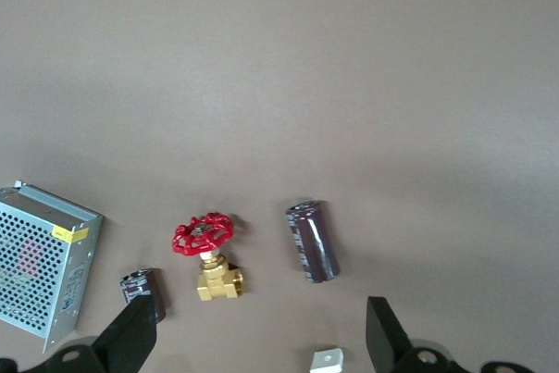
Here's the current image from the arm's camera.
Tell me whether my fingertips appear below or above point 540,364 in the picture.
The fingertips appear above point 540,364 in the picture.

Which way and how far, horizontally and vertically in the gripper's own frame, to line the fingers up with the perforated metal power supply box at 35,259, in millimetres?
Move the gripper 208 mm left and 21 mm down.

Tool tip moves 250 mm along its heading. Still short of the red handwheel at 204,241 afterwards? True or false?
False

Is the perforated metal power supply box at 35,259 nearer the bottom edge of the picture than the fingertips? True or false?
False.

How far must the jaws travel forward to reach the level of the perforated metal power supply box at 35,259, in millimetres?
147 mm ahead.

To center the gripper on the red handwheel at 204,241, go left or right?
I'd say left.

